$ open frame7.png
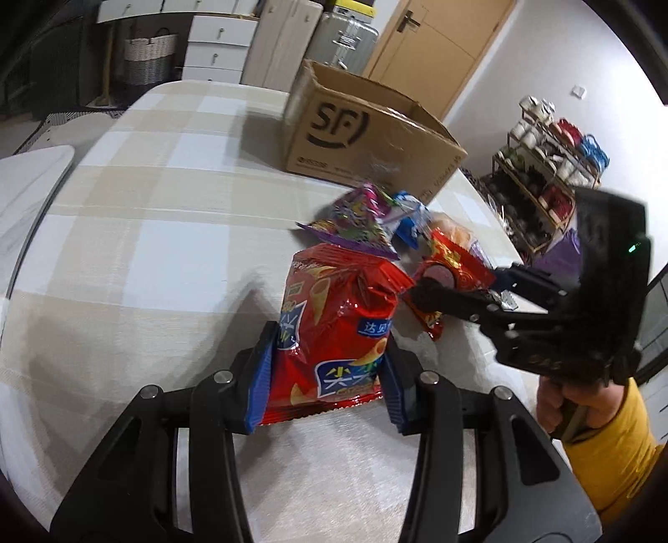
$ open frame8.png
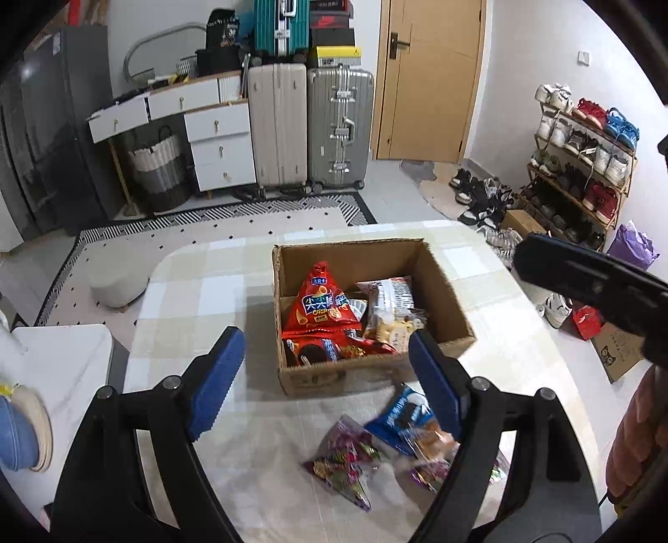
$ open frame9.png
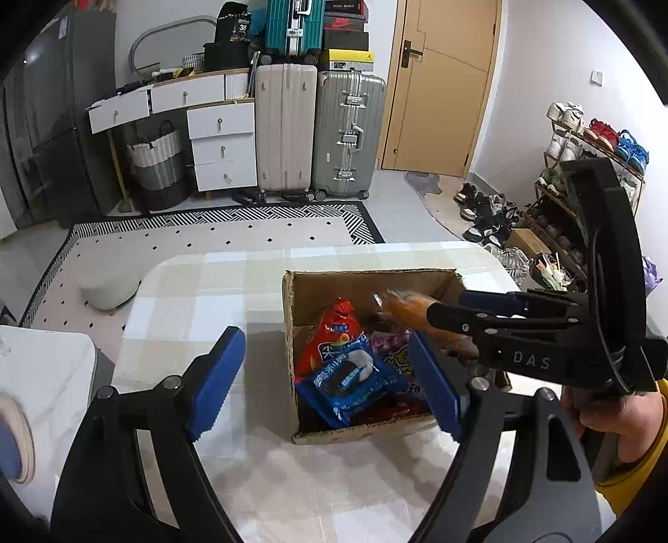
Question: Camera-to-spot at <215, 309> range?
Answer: 40 centimeters.

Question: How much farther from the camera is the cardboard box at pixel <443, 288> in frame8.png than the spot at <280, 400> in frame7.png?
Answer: 25 centimeters.

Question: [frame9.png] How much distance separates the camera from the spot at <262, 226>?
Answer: 153 centimeters.

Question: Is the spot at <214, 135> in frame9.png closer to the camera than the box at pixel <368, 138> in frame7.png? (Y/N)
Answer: N.

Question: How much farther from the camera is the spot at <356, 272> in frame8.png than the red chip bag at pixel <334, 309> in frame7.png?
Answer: 33 centimeters.

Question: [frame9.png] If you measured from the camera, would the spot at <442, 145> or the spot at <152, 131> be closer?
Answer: The spot at <152, 131>.

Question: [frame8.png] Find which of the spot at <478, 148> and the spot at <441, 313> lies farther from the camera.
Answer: The spot at <478, 148>.

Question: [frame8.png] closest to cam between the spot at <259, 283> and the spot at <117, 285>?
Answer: The spot at <259, 283>.

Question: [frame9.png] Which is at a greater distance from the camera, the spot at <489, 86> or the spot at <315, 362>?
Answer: The spot at <489, 86>.

